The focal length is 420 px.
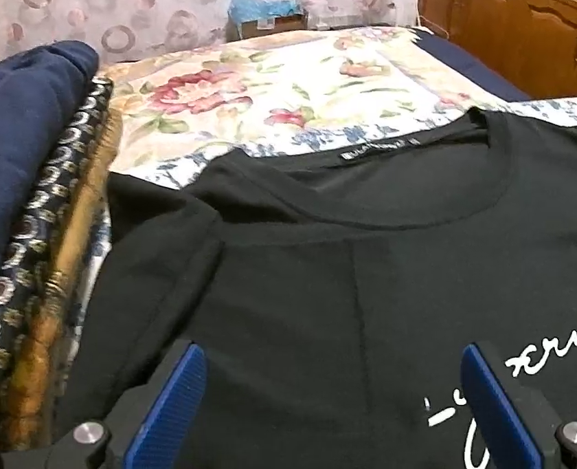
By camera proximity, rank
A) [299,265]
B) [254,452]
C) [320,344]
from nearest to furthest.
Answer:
[254,452]
[320,344]
[299,265]

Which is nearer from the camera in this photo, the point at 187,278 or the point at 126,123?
the point at 187,278

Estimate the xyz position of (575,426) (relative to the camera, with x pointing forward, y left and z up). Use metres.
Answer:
(0.066, -0.058, -0.040)

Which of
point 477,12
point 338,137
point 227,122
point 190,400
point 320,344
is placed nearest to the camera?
point 190,400

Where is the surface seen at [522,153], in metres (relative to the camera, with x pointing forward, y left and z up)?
(0.280, -0.175, 0.062)

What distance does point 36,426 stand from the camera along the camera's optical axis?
0.14 m

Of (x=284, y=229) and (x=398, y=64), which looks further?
(x=398, y=64)

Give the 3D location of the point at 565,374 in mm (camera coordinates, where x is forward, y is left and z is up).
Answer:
(156, -126, -65)

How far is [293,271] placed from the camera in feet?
0.70

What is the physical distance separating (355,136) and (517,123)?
0.445ft

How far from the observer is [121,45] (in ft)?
5.75

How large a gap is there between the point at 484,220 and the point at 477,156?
0.07 meters

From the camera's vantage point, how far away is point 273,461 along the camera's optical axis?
144mm

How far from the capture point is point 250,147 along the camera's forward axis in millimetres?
310

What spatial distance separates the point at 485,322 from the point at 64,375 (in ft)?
0.67

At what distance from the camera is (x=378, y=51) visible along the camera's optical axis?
1.21m

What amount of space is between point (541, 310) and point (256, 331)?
0.14 m

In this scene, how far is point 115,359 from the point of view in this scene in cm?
16.1

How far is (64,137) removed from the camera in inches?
8.89

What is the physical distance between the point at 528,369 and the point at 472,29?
199.4cm

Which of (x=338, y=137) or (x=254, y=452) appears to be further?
(x=338, y=137)

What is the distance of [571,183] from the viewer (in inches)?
9.94

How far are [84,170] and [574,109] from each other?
1.457 feet
